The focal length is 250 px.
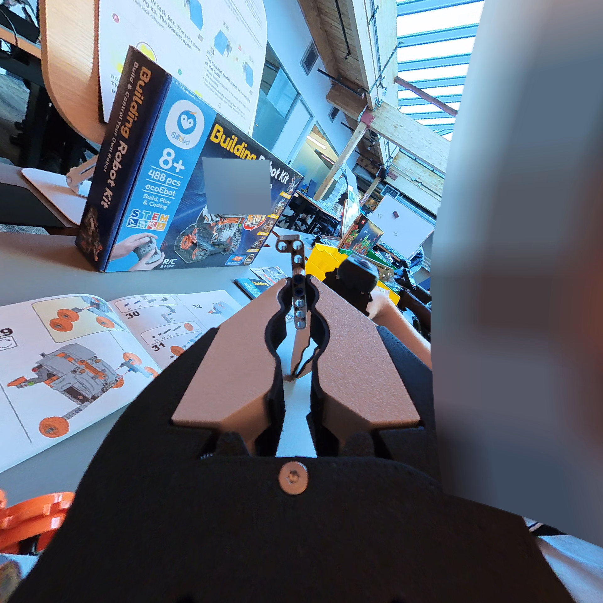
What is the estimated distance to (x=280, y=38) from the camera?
14.403 feet

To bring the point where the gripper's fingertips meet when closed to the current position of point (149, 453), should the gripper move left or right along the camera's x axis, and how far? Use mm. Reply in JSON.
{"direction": "left", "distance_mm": 34}

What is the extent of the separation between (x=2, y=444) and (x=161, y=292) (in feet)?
0.704

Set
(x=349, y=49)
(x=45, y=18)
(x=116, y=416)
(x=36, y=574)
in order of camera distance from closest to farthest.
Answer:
(x=36, y=574)
(x=116, y=416)
(x=45, y=18)
(x=349, y=49)

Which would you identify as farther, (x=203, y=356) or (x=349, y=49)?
(x=349, y=49)

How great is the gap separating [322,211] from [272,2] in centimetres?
319.6

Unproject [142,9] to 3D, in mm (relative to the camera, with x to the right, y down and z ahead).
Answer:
(-178, -325, 282)

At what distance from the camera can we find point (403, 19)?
4.428 metres

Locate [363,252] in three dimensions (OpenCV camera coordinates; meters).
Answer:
(0.387, -0.304, 1.577)

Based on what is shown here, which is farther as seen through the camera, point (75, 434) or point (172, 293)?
point (172, 293)

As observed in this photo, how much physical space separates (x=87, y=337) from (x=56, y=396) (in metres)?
0.053

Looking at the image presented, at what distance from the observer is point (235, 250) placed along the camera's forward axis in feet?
1.620

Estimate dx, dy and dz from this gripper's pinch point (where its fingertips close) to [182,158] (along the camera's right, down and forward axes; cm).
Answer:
(-13.4, -14.6, 13.2)

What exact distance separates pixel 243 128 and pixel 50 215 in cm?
35.2

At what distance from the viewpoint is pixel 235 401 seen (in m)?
0.069

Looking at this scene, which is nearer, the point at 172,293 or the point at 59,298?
the point at 59,298

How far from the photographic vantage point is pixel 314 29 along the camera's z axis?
4.712 meters

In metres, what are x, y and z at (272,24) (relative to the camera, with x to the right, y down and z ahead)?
(-0.479, -4.513, 4.124)

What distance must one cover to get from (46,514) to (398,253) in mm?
4260

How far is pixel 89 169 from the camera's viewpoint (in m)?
0.377

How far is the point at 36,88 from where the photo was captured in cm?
126.2

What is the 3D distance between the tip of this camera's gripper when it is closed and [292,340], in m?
0.294

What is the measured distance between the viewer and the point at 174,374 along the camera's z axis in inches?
3.03

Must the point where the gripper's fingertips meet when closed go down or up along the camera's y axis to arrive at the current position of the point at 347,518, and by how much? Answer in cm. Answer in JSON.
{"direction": "down", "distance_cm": 5.3}

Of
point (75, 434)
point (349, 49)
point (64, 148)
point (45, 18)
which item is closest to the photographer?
point (75, 434)

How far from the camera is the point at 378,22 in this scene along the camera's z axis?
161.65 inches

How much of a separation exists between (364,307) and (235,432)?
304 millimetres
